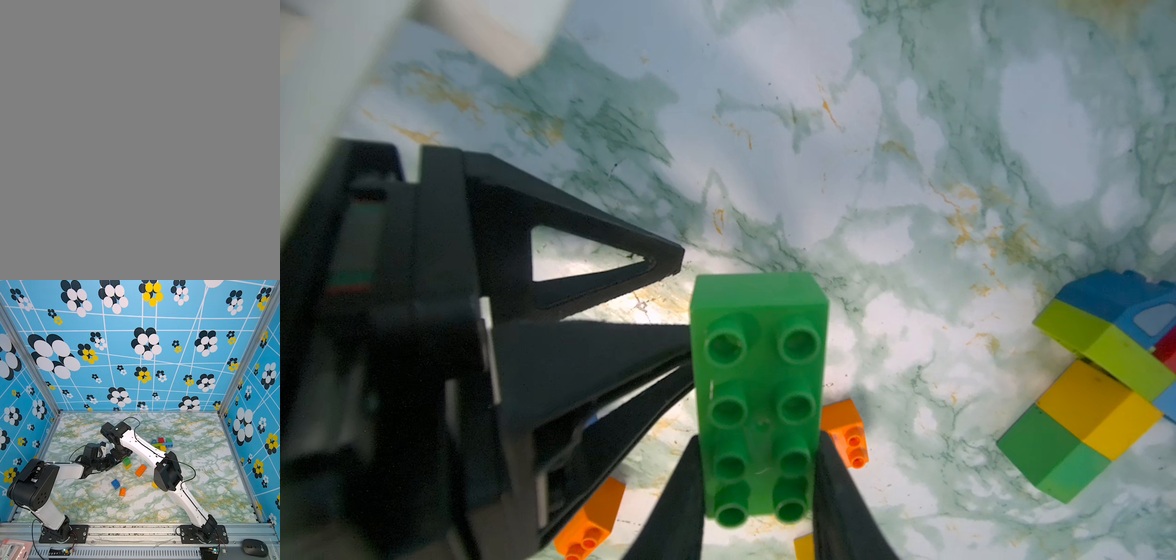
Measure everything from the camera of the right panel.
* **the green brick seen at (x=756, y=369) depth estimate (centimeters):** 7.3
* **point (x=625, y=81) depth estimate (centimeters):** 13.9
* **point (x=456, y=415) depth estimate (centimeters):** 6.5
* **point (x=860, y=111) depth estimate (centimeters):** 15.0
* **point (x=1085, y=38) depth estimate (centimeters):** 14.7
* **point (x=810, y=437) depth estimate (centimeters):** 8.0
